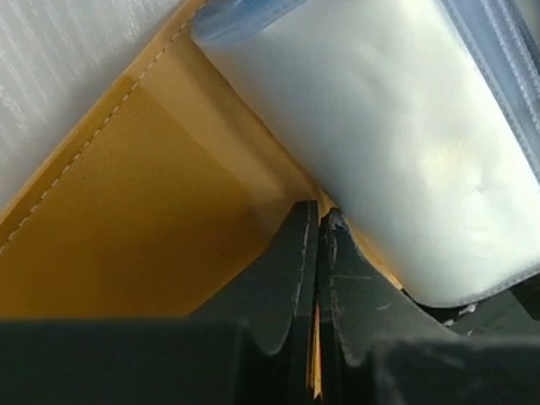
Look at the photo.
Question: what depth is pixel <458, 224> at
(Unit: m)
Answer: Approximately 0.130 m.

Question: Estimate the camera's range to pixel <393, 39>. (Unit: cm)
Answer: Approximately 10.5 cm.

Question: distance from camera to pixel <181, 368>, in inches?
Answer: Approximately 1.3 in.

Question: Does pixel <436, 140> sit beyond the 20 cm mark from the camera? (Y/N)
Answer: N.

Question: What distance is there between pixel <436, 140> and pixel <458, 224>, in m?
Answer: Approximately 0.024 m.

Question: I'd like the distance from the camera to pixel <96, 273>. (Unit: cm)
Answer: Approximately 12.8 cm.

